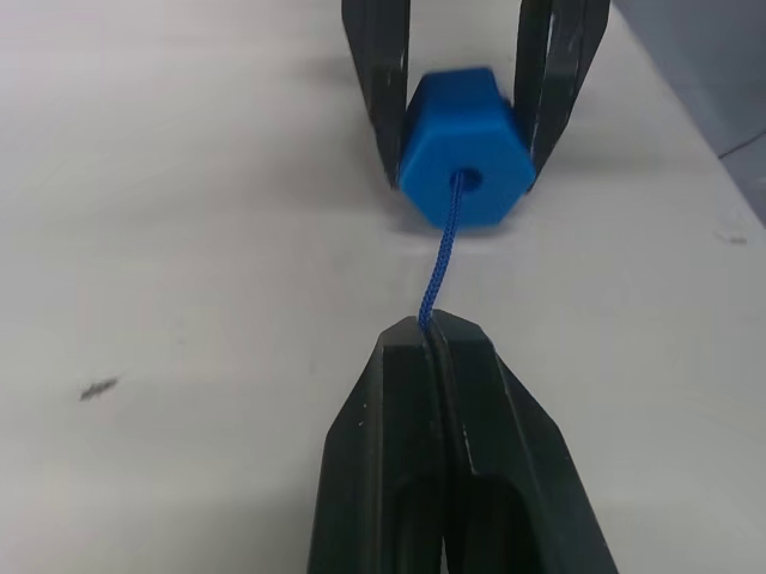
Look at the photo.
The object referred to as the blue block at (459, 124) is roughly 3.8 cm long.
To grasp the blue block at (459, 124), the gripper must open about 2.6 cm.
The depth at the blue block at (459, 124) is 10.2 cm.
